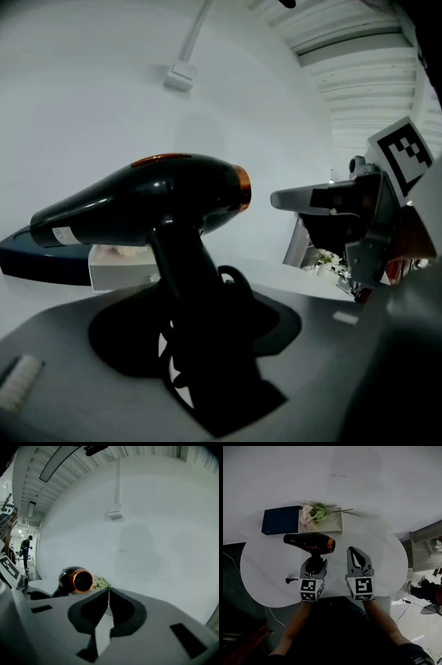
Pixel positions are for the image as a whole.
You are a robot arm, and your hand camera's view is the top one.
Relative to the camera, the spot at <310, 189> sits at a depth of 5 inches.
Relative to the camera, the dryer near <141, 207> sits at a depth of 4 inches.
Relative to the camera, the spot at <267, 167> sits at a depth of 24 inches.
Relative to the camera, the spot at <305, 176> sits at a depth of 36 inches.
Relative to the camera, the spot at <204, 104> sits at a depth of 14 inches.
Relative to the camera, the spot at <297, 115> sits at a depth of 28 inches.
